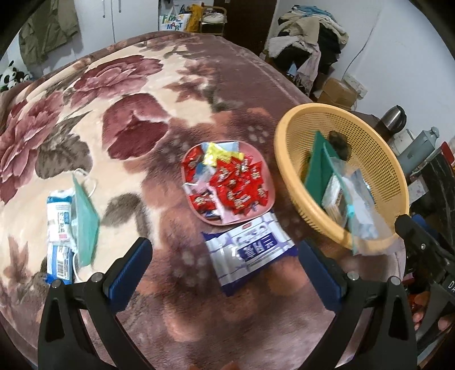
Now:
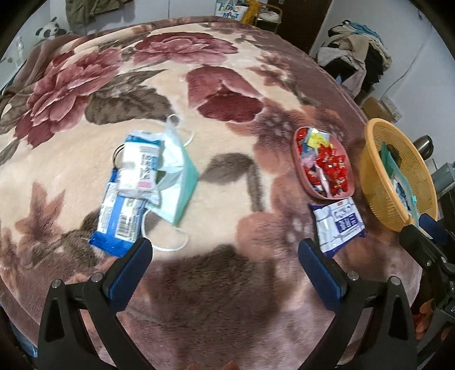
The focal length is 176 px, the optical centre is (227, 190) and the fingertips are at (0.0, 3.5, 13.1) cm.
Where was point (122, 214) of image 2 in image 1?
[57, 259]
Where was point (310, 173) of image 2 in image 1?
[200, 199]
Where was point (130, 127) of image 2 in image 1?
[60, 181]
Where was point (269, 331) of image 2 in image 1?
[166, 357]
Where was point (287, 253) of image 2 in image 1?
[175, 288]
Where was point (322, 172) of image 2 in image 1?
[216, 195]
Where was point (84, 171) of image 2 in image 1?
[35, 225]
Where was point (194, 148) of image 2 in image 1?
[96, 195]
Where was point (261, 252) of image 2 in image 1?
[149, 287]
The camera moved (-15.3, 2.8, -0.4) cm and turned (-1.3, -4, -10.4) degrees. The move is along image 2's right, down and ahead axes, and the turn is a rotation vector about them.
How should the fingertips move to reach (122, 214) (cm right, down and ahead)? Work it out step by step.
In image 1: (57, 259)
Lens distortion: too large to triangulate
Estimated depth ≈ 19.7 cm
Right of the camera ≈ -13.6 cm
Down from the camera ≈ 3.2 cm
Offset = (right, down, depth) - fingertips = (-13.6, 3.2, 19.7) - (0.0, 3.5, 13.1) = (-13.6, -0.3, 6.6) cm
Is that point where the fingertips would close? no
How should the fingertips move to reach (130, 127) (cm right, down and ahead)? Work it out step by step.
In image 1: (60, 181)
Lens distortion: too large to triangulate
Estimated depth ≈ 26.4 cm
Right of the camera ≈ -17.2 cm
Down from the camera ≈ -11.1 cm
Offset = (right, down, depth) - fingertips = (-17.2, -11.1, 26.4) - (0.0, 3.5, 13.1) = (-17.2, -14.6, 13.3) cm
Is that point where the fingertips would close? no
